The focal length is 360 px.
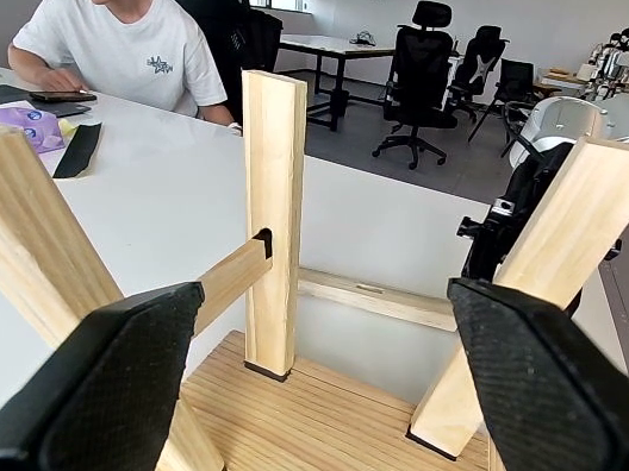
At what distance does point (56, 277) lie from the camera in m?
0.10

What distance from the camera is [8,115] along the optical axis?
603 mm

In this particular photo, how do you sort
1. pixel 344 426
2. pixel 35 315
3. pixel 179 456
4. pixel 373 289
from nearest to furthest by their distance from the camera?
pixel 35 315 → pixel 179 456 → pixel 344 426 → pixel 373 289

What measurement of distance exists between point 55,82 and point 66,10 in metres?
0.20

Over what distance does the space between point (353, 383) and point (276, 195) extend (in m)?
0.16

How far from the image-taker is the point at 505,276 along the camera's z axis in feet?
0.55

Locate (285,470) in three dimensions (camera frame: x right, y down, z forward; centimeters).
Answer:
(-1.8, 14.7, 21.4)

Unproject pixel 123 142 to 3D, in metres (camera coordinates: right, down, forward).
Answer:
(-0.381, -0.184, 0.739)

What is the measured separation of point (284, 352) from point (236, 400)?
0.155 feet

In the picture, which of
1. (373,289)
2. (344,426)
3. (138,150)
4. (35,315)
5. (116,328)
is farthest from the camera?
(138,150)

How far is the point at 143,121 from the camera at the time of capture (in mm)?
863

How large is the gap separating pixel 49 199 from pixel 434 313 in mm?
350

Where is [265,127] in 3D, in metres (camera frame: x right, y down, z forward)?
(-0.027, -0.059, 0.204)

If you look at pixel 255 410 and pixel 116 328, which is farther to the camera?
pixel 255 410

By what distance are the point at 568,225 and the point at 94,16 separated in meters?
1.23

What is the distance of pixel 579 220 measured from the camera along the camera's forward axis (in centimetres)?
14.9

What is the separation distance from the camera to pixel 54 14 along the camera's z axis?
39.64 inches

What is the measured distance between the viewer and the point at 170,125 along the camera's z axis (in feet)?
2.85

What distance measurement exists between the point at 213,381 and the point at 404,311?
0.21 metres

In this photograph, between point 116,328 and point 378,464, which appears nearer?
point 116,328

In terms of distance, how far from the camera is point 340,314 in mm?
384

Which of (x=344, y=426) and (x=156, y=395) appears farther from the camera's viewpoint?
(x=344, y=426)

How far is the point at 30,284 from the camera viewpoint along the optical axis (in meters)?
0.11
